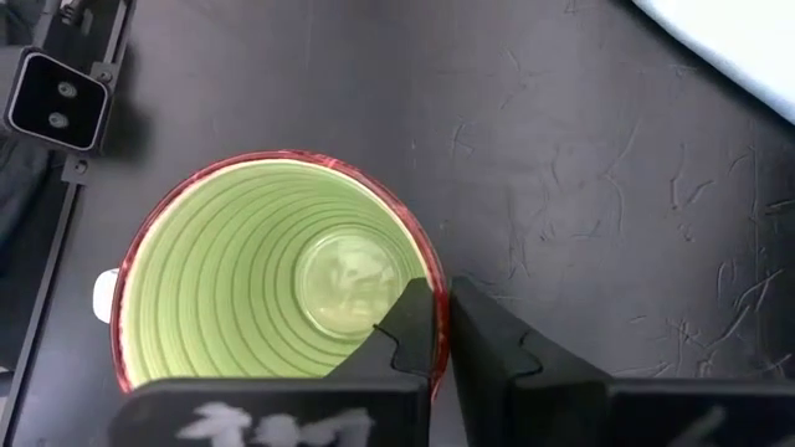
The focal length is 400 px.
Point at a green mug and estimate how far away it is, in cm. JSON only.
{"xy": [280, 250], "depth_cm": 14.9}
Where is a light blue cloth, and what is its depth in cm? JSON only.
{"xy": [738, 31], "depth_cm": 18.4}
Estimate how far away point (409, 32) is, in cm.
22.5
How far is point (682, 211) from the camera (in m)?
0.187
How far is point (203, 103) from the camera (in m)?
0.243
